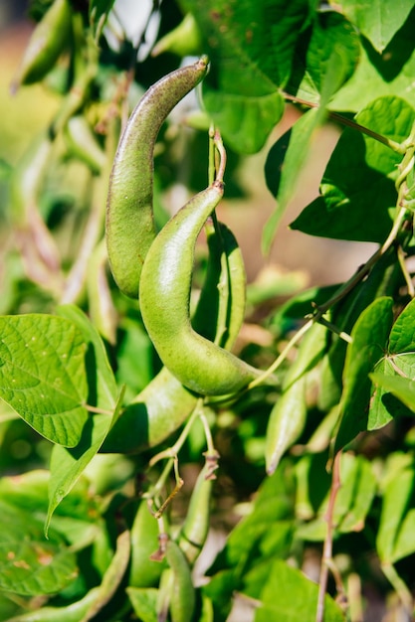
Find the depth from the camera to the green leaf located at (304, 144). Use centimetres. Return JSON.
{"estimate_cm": 34}

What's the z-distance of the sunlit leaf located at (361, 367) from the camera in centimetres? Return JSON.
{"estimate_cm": 33}

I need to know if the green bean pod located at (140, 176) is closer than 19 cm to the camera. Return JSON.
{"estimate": false}

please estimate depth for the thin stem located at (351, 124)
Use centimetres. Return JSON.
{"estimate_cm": 35}

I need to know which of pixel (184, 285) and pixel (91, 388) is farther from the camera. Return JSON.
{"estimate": "pixel (91, 388)"}

